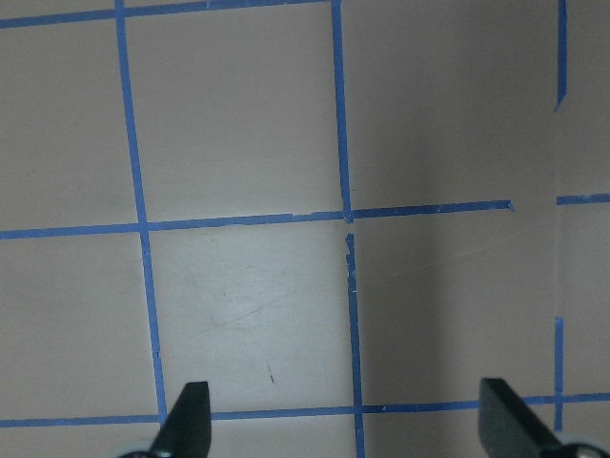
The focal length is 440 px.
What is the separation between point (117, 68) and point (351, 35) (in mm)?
263

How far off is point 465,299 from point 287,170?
0.256 meters

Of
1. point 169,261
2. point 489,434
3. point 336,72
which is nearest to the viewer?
point 489,434

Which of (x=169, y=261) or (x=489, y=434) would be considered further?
(x=169, y=261)

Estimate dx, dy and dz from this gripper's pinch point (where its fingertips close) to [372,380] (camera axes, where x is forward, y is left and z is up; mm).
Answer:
(374, -66, -123)

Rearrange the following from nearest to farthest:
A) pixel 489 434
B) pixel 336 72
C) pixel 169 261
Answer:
pixel 489 434 < pixel 336 72 < pixel 169 261

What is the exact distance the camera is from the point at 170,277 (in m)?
0.525

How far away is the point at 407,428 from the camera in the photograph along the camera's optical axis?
54.0 centimetres

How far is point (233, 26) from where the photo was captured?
1.596 feet

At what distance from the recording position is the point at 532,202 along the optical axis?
0.500 metres

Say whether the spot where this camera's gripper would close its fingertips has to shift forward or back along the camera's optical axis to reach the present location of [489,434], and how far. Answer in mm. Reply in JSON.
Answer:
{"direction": "back", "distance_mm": 23}

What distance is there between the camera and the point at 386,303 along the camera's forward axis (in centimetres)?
52.1

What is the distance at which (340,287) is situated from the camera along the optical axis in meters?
0.520

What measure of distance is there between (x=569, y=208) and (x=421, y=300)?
0.641 feet

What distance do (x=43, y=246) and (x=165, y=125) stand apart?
0.678 ft

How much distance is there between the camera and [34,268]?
1.731 ft

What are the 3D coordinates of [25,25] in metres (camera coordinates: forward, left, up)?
(0.492, 0.316, 0.230)

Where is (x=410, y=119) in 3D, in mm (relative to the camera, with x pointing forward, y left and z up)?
(494, -115, 124)

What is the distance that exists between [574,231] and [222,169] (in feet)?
1.338

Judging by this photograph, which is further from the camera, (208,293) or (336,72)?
(208,293)

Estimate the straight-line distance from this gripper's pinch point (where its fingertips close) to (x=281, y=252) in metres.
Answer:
0.361

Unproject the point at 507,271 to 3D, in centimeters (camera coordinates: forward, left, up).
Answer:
(51.1, -23.1, -4.7)

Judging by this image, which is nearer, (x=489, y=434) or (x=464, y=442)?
(x=489, y=434)

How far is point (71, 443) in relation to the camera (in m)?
0.555

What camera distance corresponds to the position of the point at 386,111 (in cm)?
49.3

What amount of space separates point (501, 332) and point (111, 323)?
466 millimetres

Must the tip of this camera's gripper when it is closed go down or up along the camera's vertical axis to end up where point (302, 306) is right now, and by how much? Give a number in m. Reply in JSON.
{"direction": "down", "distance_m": 0.033}
